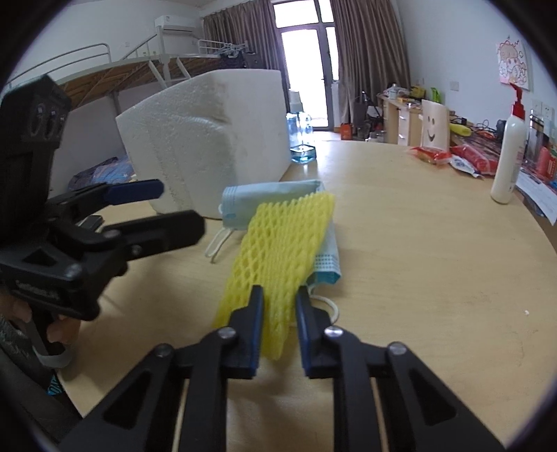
pixel (110, 299) z-depth (cm): 16.7
pixel (446, 227) z-depth (cm): 18.1
pixel (429, 297) z-depth (cm): 12.9
pixel (286, 370) z-depth (cm): 11.1
pixel (343, 269) z-depth (cm): 16.5
pixel (446, 234) z-depth (cm): 17.3
